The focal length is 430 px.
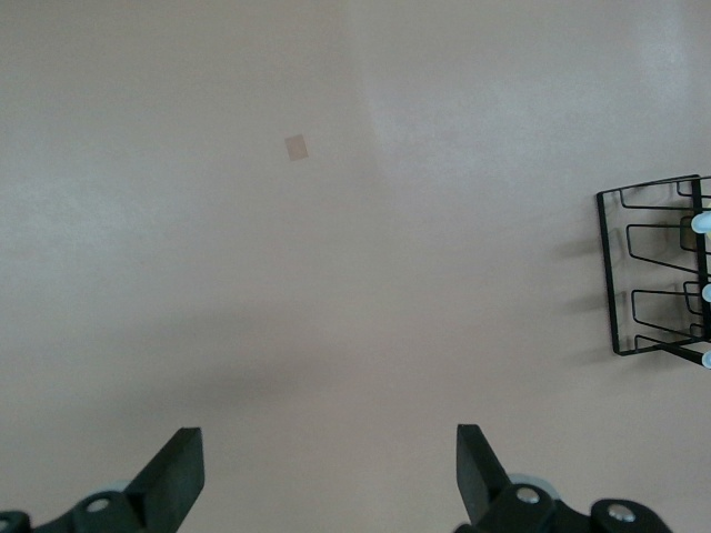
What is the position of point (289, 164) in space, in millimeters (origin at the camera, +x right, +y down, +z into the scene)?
(-90, -138, 558)

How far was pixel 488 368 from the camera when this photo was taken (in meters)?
0.598

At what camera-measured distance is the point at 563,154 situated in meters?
0.565

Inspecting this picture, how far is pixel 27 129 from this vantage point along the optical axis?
54.5 centimetres

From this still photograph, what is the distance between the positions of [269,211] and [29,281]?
1.098 ft

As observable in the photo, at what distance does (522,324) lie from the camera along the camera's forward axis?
591 millimetres

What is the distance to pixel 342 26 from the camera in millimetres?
539

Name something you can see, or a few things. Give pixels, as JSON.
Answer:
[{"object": "holder", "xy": [654, 267]}]

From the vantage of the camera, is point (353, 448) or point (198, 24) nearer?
point (198, 24)

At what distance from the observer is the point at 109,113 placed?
0.545 m

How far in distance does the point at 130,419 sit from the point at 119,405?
24mm

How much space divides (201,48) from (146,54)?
7.0cm

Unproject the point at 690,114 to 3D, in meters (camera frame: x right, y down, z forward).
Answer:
(0.437, -0.206, 0.562)

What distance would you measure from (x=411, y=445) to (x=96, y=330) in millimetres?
463

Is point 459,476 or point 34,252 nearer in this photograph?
point 459,476

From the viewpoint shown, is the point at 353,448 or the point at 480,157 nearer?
the point at 480,157

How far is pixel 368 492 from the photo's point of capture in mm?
616

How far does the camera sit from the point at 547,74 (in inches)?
21.74
